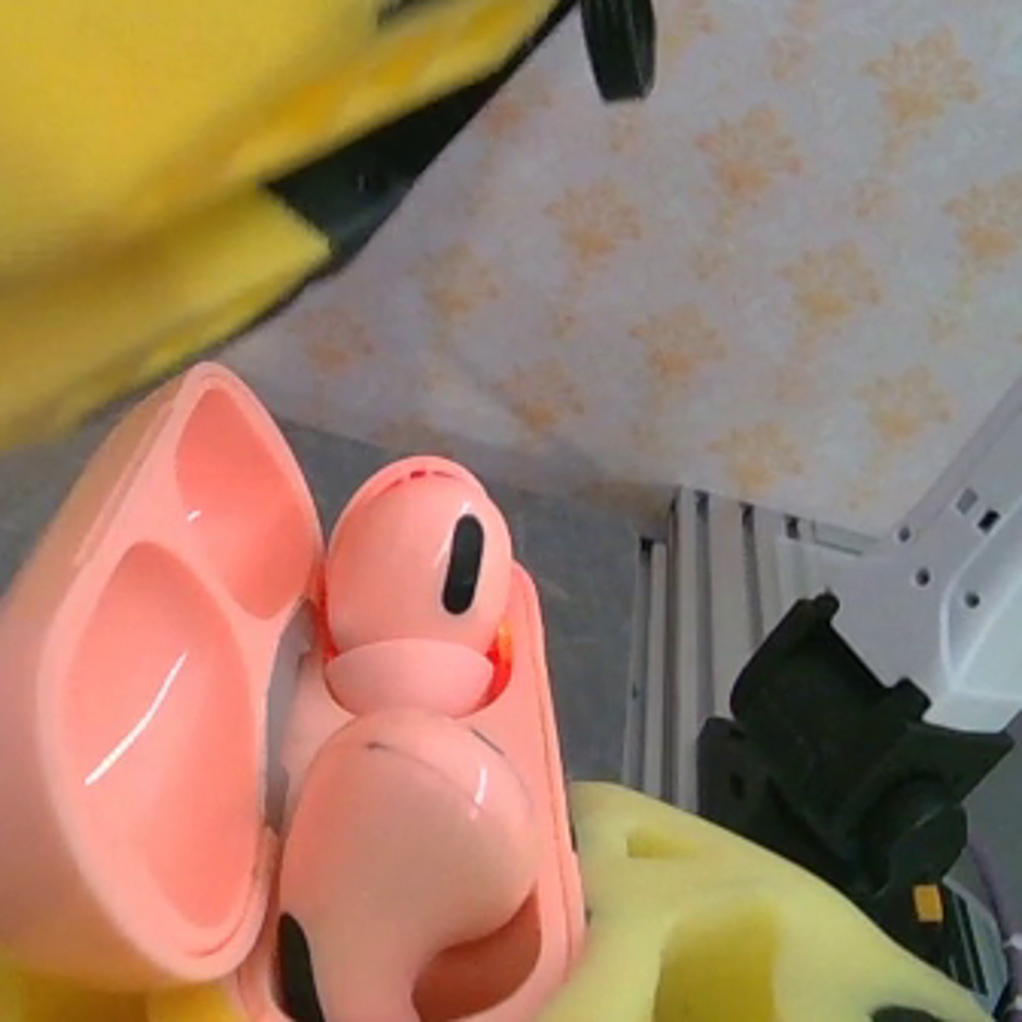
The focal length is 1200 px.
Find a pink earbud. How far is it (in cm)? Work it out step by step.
Pixel: (412, 837)
Opposite edges: (281, 871), (533, 871)
Size in pixels = 533 - 281 = 252 px
Actual size ≈ 1.5 cm
Distance from the camera = focal length · actual size / size in pixels = 1200 · 1.5 / 252 = 7.1 cm
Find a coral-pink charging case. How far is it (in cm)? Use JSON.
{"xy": [31, 789], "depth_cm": 5.7}
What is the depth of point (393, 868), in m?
0.066
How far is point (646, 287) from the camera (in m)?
0.722
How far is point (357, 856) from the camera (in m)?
0.067
